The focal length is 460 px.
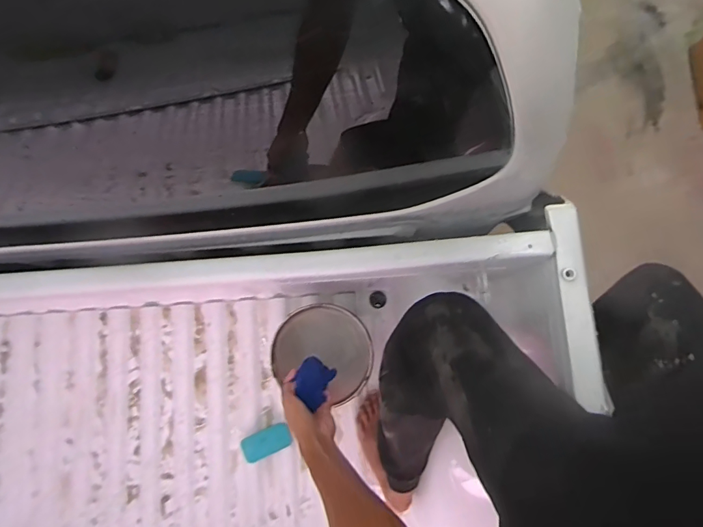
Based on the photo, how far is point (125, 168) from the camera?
25.42 inches

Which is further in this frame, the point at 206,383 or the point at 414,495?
the point at 206,383

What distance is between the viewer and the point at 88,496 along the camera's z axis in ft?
3.464

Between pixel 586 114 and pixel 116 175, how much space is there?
220.7 cm

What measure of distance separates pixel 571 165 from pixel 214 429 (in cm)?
191.1

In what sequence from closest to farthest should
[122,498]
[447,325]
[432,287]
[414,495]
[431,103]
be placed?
[447,325] → [431,103] → [432,287] → [414,495] → [122,498]

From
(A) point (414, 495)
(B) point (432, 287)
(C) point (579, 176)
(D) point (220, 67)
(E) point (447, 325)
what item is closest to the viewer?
(E) point (447, 325)

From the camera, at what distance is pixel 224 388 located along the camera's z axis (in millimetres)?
1085

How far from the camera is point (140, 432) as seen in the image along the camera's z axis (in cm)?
107.5

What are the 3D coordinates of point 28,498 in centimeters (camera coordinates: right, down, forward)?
(-73.5, 53.6, 105.7)

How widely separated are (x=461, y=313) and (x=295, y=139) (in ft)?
1.530

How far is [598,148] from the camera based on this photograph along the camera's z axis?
86.89 inches

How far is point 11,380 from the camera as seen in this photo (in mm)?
1093

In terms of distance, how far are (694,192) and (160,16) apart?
2.363 meters

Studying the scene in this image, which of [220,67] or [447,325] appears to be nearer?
[447,325]

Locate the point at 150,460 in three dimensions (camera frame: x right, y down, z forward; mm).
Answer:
(-461, 451, 1061)

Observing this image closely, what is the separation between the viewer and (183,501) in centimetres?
103.2

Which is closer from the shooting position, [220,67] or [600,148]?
[220,67]

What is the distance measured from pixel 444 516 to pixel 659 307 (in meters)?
0.576

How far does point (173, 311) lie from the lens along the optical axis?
1.131 m

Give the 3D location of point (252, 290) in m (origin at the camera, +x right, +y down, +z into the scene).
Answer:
(-0.239, 0.065, 1.118)

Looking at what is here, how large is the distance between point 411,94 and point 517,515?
0.625 metres

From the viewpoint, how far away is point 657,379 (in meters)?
0.627
